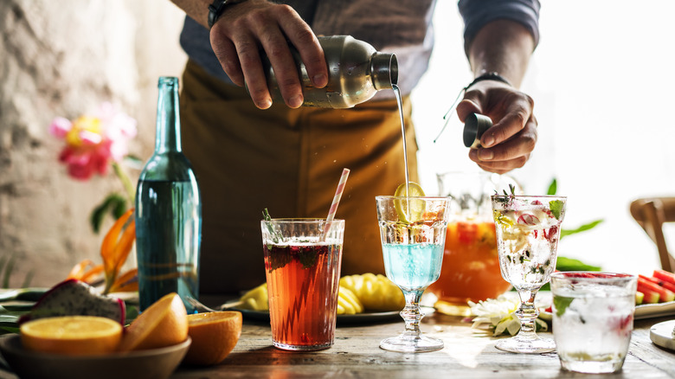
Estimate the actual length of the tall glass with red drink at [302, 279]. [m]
0.139
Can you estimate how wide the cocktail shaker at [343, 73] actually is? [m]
0.079
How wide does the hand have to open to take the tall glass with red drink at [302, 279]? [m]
0.076
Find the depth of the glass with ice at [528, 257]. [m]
1.042
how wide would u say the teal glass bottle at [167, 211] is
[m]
0.078
